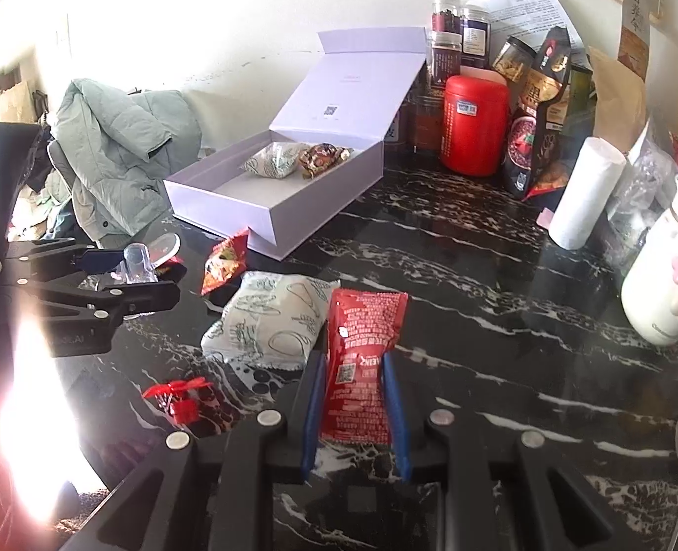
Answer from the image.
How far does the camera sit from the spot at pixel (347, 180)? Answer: roughly 0.355m
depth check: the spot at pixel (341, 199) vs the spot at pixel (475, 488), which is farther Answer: the spot at pixel (341, 199)
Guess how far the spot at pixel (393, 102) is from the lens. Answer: roughly 0.403m
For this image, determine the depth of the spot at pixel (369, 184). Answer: roughly 0.407m
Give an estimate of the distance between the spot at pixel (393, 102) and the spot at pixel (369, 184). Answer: roughly 0.144m
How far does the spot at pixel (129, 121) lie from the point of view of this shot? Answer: roughly 0.650m
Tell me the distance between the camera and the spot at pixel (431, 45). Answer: roughly 0.374m
